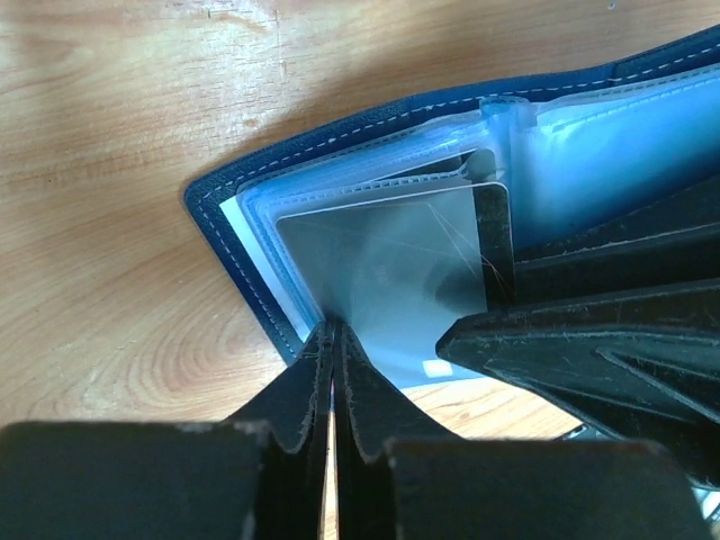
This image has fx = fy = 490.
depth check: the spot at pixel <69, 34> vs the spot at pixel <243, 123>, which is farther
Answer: The spot at pixel <243, 123>.
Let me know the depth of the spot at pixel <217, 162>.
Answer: 115 mm.
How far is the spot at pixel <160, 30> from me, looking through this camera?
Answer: 95 mm.
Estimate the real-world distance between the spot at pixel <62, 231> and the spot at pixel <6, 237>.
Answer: 11 mm.
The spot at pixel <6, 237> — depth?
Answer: 99 mm.
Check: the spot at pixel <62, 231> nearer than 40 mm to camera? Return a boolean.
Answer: False
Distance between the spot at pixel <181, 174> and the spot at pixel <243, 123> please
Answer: 19 mm.
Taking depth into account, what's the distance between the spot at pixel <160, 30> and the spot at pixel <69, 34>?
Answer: 17 mm.
